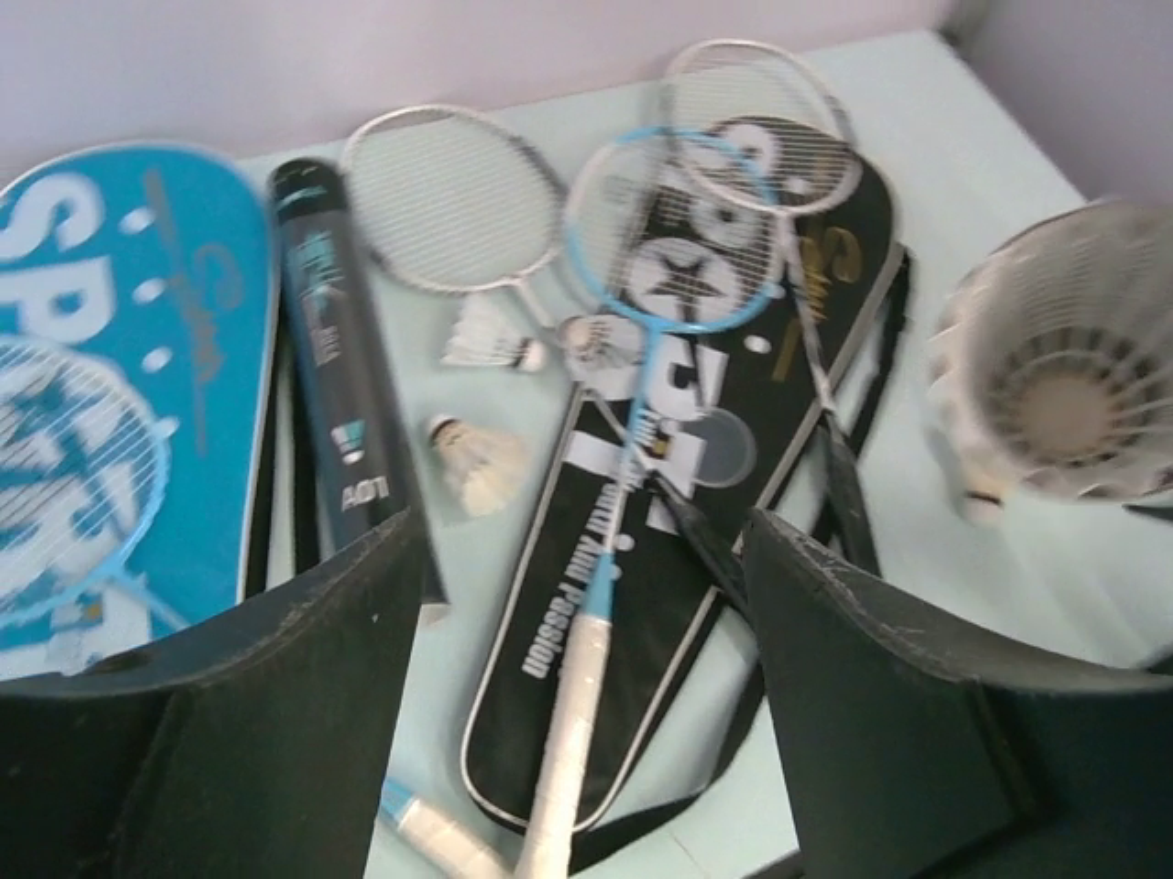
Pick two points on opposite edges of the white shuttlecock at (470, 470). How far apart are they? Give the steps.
Physical span ≈ 5.8 cm
Opposite edges: (461, 505), (482, 427)
Span in the image = √((482 − 461)² + (505 − 427)²) = 81 px
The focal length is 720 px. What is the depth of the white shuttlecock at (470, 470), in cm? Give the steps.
Depth = focal length × physical span / span in the image = 720 × 5.8 / 81 = 51.6 cm
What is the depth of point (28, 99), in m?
0.562
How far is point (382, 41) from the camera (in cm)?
63.1
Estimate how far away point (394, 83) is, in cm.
67.0
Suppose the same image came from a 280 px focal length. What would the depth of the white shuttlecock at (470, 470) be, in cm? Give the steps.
Depth = focal length × physical span / span in the image = 280 × 5.8 / 81 = 20.0 cm
